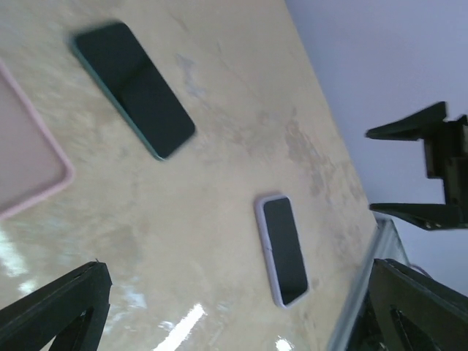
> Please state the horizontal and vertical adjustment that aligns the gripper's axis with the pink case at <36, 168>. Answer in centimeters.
Go 16.2 cm left and 2.1 cm down.
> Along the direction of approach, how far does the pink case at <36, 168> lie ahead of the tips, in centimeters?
Around 13.5 cm to go.
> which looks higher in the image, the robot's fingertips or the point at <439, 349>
In the image, the robot's fingertips appear higher than the point at <439, 349>.
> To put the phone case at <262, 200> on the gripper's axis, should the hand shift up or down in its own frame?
It's down in the gripper's frame.
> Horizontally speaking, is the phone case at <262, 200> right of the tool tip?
yes
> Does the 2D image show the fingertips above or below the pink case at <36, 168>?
In the 2D image, the fingertips are below the pink case at <36, 168>.
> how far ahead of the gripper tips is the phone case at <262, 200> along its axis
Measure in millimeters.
About 277 mm.
